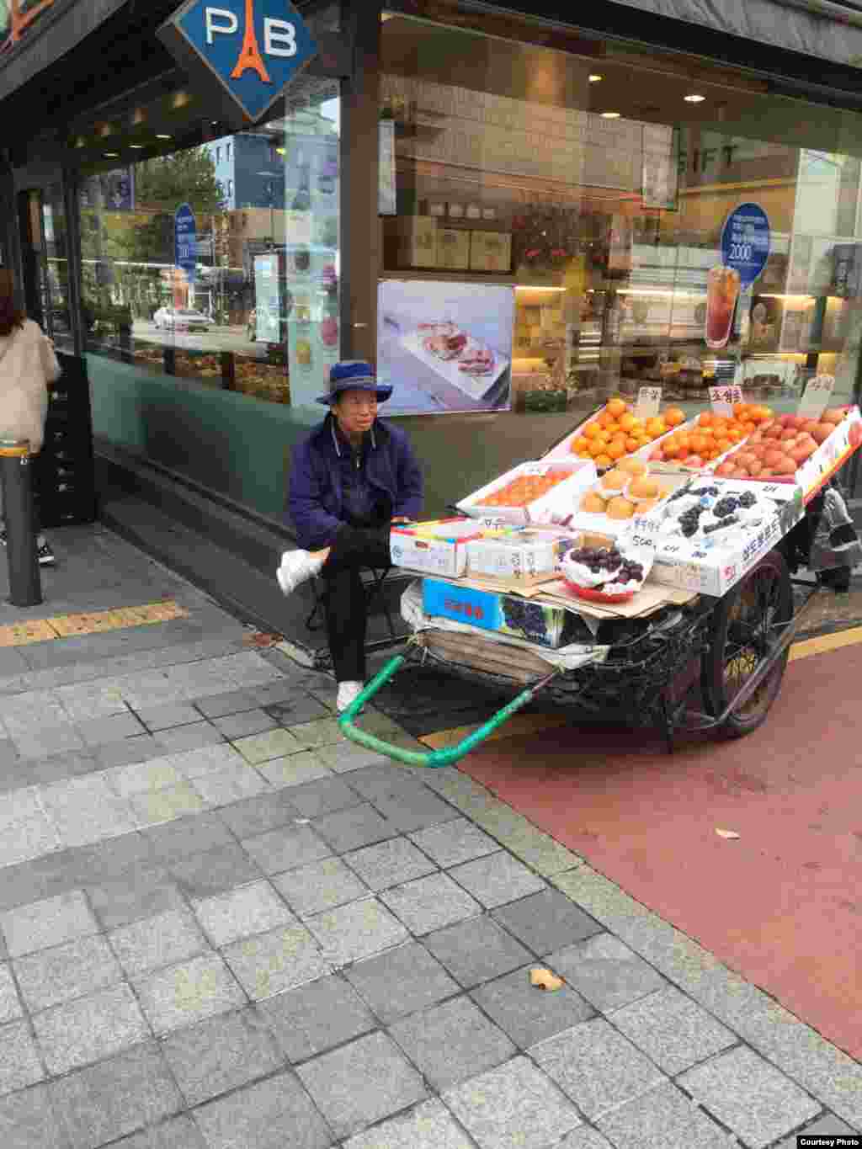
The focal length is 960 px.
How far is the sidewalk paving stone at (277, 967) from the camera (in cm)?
281.8
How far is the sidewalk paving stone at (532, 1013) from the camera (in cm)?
264.5
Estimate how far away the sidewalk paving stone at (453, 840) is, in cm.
344.3
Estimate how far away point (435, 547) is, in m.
3.875
